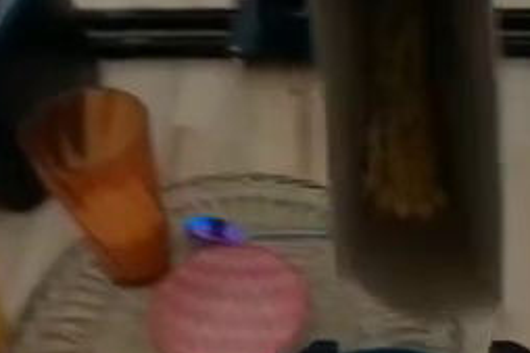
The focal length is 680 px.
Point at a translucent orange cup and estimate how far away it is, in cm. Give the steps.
Position in the image: (88, 130)
Opposite edges: (78, 91), (111, 276)
Apparent span = √((111 − 78)² + (276 − 91)²) = 188 px
True span ≈ 15.5 cm
Depth = focal length × true span ÷ apparent span = 680 × 15.5 ÷ 188 = 56.1 cm
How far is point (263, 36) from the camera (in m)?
0.778
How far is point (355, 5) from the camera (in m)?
0.218
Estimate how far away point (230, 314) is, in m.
0.515
